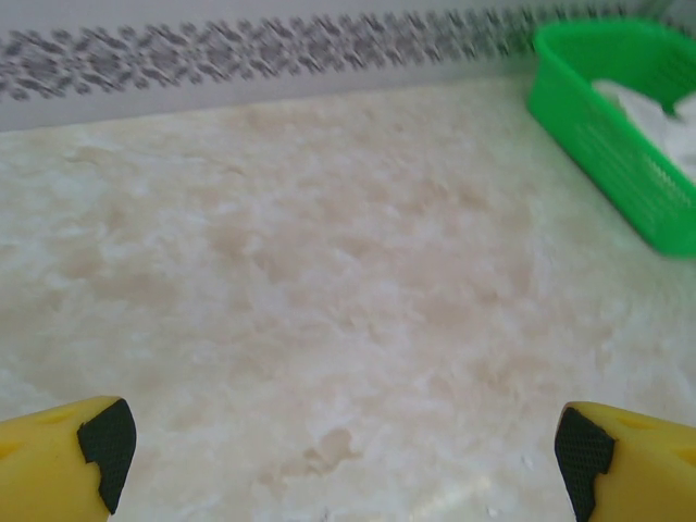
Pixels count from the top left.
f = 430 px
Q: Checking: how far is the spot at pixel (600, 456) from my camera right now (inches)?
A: 3.1 inches
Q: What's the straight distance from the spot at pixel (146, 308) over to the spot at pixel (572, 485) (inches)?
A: 14.0 inches
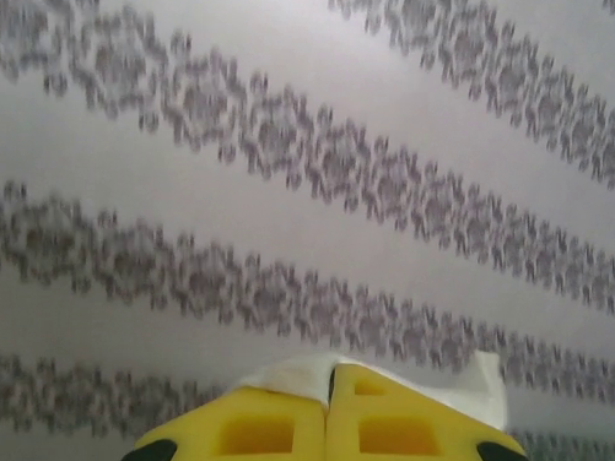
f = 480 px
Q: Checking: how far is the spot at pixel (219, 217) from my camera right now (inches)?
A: 15.0 inches
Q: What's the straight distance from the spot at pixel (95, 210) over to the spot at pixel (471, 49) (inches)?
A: 12.8 inches
